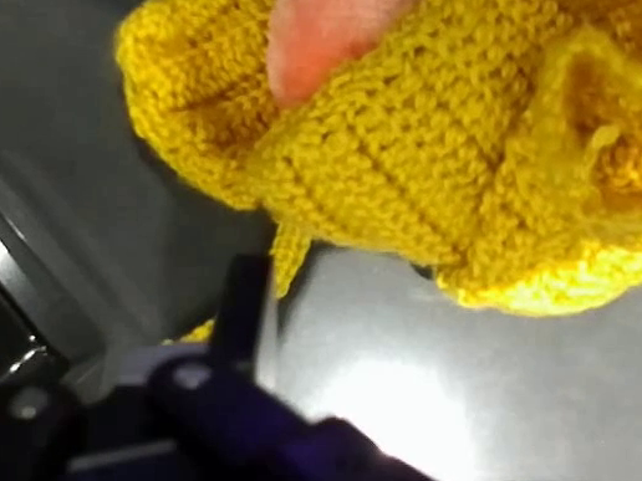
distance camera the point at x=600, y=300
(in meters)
0.29
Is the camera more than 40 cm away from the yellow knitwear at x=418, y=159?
Nope
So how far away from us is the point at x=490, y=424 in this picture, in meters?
0.35
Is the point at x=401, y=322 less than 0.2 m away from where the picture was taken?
Nope
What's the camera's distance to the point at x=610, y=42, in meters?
0.24
